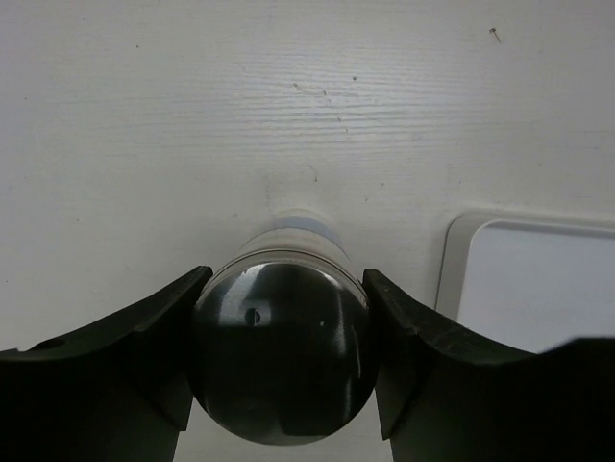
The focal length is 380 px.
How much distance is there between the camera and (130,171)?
0.248m

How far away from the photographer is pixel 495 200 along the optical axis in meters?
0.244

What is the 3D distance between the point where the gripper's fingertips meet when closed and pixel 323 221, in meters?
0.105

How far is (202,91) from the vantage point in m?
0.238

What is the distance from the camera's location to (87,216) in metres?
0.253

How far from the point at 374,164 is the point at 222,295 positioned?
0.549 feet

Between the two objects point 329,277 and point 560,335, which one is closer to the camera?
point 329,277

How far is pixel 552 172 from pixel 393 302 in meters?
0.198

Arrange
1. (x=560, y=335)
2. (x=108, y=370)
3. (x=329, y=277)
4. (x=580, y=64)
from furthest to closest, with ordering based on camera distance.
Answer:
1. (x=560, y=335)
2. (x=580, y=64)
3. (x=329, y=277)
4. (x=108, y=370)

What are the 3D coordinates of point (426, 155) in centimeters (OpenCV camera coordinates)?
(8.0, -5.1, 24.0)

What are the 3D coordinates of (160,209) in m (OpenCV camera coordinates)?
(-0.093, -0.017, 0.251)

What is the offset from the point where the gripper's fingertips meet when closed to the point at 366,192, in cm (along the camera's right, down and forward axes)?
(4.8, -4.4, 9.6)

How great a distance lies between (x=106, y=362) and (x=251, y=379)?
0.045 meters

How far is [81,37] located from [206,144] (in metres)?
0.103

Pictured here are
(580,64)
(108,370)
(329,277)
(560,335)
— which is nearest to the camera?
(108,370)

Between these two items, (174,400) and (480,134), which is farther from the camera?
(480,134)

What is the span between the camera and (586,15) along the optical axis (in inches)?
8.85

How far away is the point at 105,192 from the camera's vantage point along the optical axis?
25.0 centimetres

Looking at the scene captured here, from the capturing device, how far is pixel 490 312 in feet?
0.827

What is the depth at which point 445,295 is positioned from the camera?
242 millimetres

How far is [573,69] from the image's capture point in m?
0.230

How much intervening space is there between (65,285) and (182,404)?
197mm

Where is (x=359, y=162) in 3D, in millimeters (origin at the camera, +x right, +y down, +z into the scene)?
(38, -46, 242)

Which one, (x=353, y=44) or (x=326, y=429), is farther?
(x=353, y=44)

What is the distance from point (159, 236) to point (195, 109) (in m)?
0.087

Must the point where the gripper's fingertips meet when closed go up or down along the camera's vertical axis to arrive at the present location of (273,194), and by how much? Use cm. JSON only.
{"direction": "up", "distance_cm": 4.3}

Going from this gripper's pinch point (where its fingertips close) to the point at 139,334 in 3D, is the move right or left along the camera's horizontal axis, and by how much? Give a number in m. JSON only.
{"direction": "left", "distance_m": 0.030}
